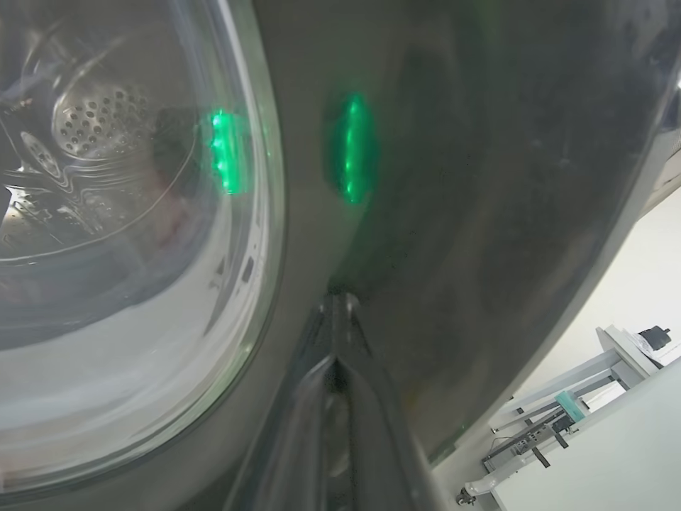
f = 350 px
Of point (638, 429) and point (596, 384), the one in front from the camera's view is point (638, 429).
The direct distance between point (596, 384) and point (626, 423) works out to 8.4 in.
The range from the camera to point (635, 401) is 41.7 in.
